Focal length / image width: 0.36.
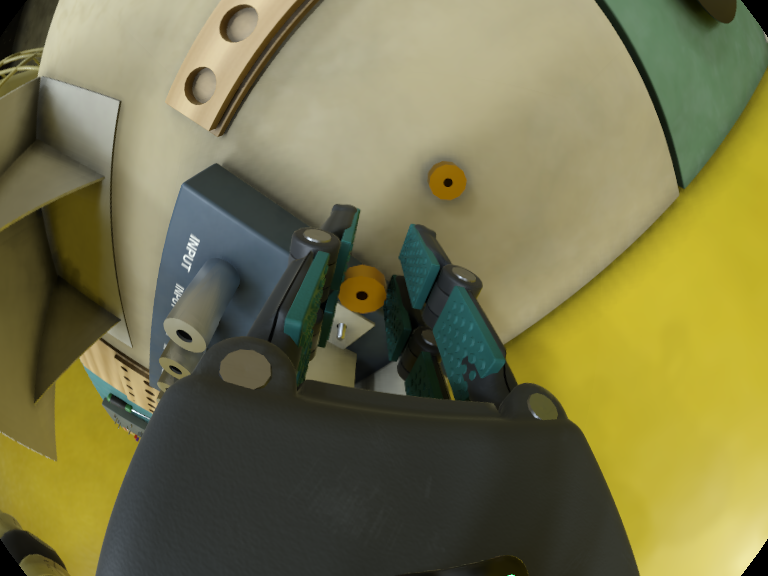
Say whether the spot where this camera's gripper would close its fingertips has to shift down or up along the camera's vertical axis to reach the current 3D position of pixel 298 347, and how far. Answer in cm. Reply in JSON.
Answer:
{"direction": "down", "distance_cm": 1.8}

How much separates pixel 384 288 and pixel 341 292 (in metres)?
0.023

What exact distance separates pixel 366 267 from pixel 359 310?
26 mm

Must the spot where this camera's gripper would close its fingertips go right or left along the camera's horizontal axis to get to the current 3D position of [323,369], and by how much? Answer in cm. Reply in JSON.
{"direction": "left", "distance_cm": 4.0}

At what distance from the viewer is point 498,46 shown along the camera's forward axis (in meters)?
0.123

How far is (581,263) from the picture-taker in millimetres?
238

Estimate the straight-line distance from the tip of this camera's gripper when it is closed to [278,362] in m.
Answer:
0.091

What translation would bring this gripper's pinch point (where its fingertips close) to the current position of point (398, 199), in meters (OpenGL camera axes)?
(0.017, 0.062, -0.074)

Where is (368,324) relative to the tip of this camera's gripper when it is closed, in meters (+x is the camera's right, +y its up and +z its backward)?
(-0.006, -0.033, -0.077)

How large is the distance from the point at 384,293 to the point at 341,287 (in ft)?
0.076

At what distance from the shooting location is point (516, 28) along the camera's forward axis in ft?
0.367

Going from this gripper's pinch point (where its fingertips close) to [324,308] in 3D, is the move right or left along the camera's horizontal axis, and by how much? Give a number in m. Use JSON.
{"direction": "left", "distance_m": 0.020}

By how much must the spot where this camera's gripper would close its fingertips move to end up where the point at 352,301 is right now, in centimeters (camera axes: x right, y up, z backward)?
(-1.2, -1.3, -2.3)

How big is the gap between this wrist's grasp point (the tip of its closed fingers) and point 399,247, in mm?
107

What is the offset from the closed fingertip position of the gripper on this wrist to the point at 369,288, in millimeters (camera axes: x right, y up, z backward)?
(-2, -6, -17)

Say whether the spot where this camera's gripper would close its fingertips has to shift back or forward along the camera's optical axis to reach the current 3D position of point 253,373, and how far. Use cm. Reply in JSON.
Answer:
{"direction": "back", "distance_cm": 9.3}

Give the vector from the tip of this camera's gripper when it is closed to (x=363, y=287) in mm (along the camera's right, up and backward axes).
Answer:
(-5, -5, -17)

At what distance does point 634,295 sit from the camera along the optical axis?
203 mm

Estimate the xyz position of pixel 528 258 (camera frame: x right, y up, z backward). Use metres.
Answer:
(0.136, 0.028, -0.236)

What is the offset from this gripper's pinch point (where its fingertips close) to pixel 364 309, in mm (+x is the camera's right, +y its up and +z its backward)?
(-6, -18, -27)
